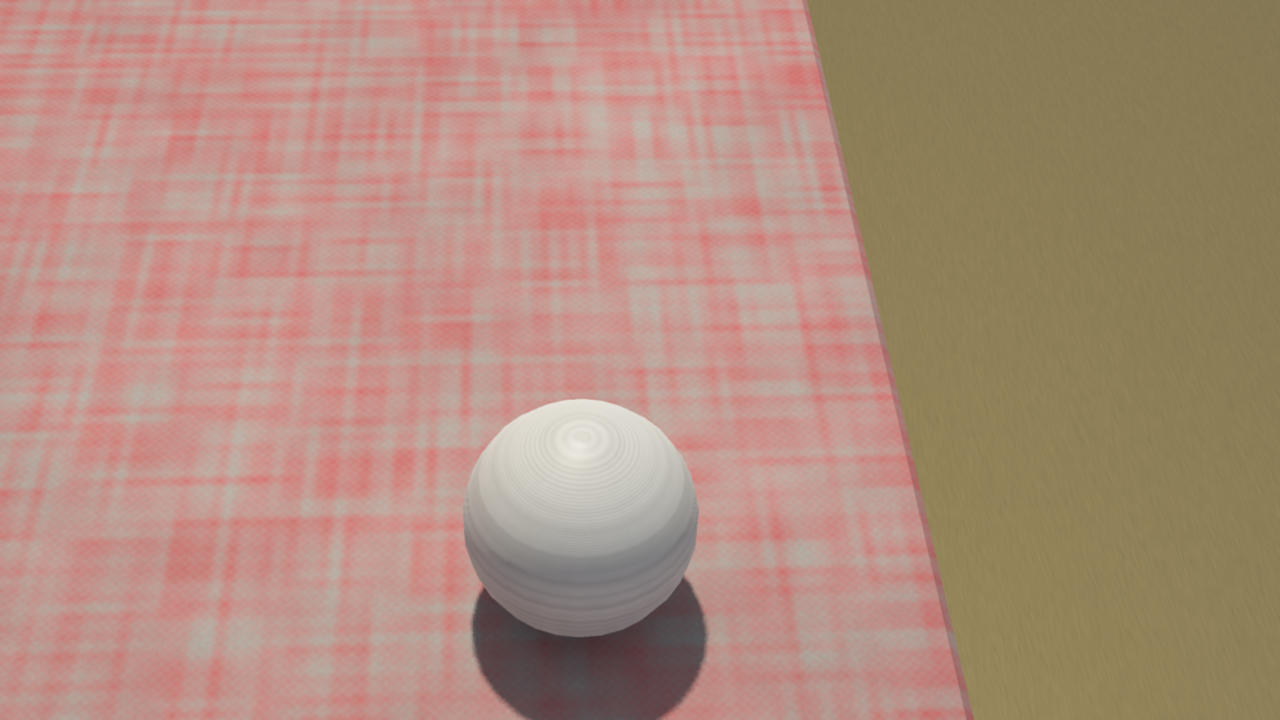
Weighing the ball located at (580, 518) against the point at (1109, 48) for camera distance, the nearer is the ball located at (580, 518).
Weighing the point at (640, 529) against the point at (456, 255) for camera distance, the nearer is the point at (640, 529).
Weighing the point at (1127, 600) against the point at (543, 624) for camera distance, the nearer is the point at (543, 624).
Relative to the camera, the point at (567, 412) sits at a depth of 11.8 inches.
The estimated distance from the point at (543, 624) to the point at (595, 404) is 1.6 inches.
